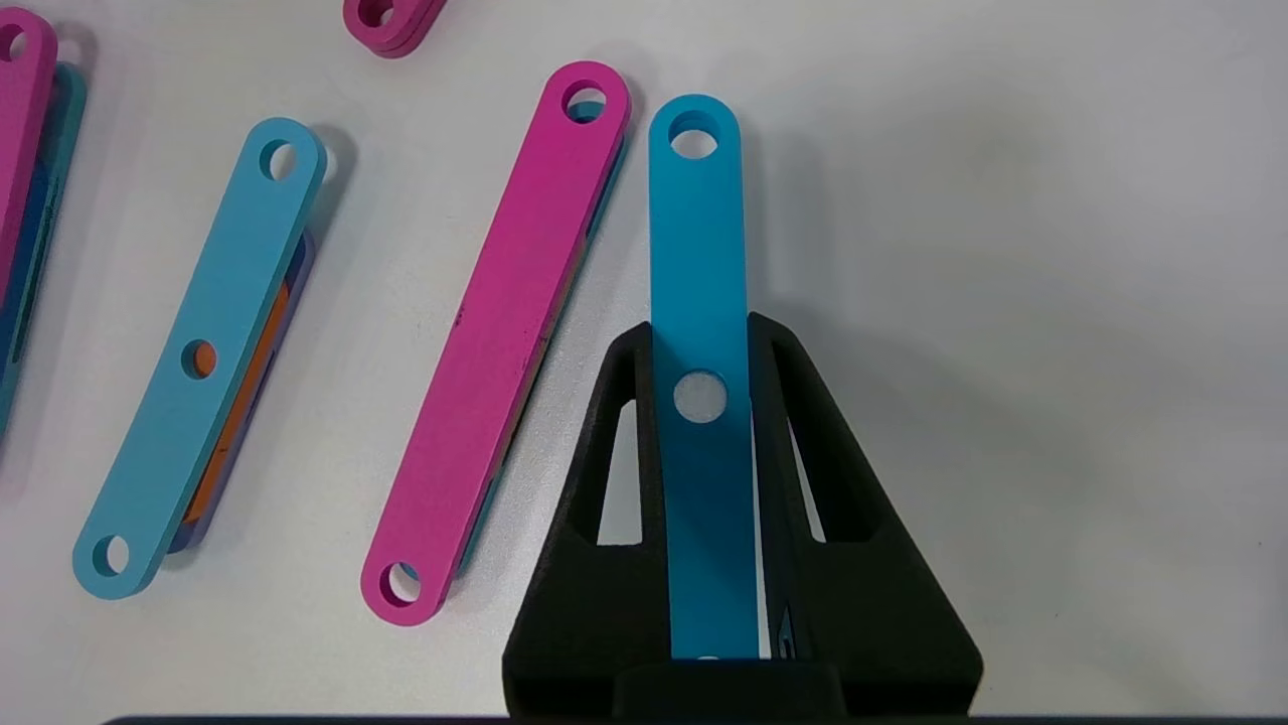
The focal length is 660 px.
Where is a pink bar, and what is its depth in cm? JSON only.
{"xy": [529, 258], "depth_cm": 14.1}
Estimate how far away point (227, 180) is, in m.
0.17
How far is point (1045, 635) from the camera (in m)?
0.13
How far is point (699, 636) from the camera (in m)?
0.13
